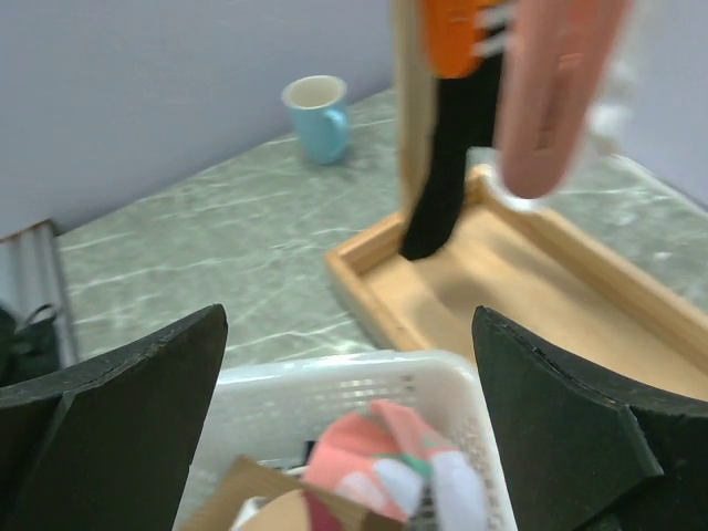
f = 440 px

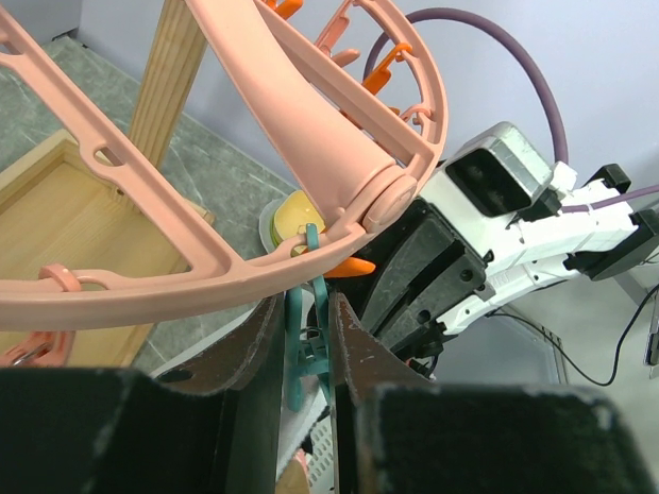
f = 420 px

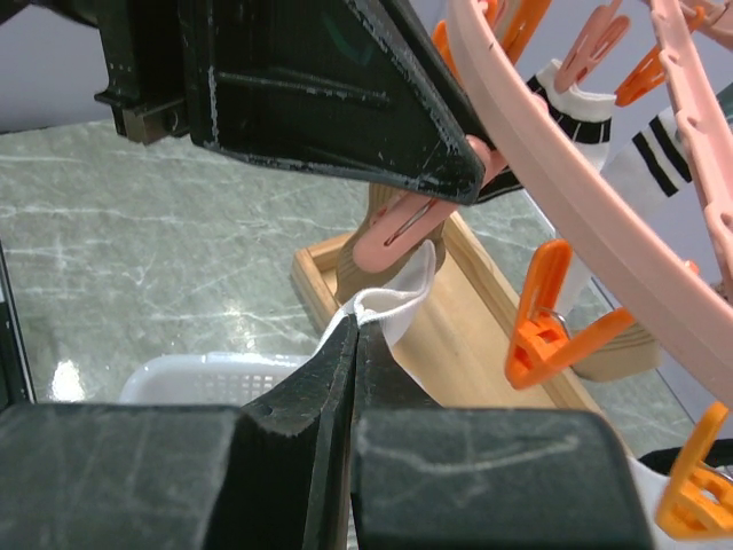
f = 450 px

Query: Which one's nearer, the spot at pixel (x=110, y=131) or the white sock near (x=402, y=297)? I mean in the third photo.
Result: The white sock near (x=402, y=297)
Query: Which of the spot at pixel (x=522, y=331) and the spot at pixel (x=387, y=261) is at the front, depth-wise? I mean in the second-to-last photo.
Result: The spot at pixel (x=387, y=261)
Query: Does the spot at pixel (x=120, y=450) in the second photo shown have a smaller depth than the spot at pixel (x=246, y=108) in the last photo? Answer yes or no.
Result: Yes
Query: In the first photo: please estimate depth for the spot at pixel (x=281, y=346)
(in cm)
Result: Approx. 47.0 centimeters
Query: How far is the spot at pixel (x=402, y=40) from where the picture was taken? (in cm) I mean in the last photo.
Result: Approx. 11.9 centimeters
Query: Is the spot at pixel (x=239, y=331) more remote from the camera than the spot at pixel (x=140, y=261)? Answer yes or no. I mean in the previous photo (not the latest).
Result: No
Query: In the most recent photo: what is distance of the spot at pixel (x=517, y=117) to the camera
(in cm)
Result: Approx. 11.6 centimeters
